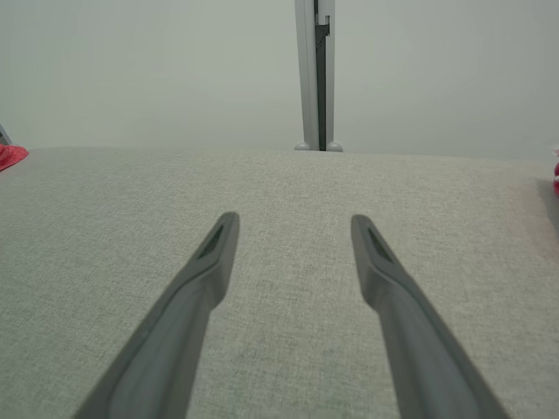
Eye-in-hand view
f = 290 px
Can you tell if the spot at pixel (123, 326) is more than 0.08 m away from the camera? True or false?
true

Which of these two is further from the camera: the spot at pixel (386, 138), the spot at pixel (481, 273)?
the spot at pixel (386, 138)

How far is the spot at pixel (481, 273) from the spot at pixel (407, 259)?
0.049 m

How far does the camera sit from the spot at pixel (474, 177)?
0.289 m

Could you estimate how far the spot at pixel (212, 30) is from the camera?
0.582 m

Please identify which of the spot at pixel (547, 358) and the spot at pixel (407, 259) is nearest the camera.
the spot at pixel (547, 358)

